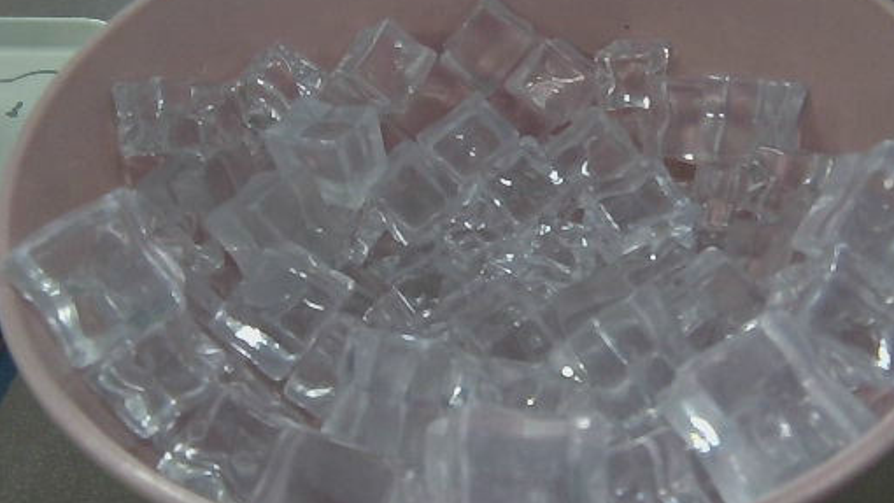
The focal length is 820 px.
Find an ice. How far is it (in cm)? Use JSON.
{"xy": [90, 269], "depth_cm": 14.9}
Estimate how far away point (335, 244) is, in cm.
20.8
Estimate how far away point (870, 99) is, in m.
0.20
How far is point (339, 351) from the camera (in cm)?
17.1
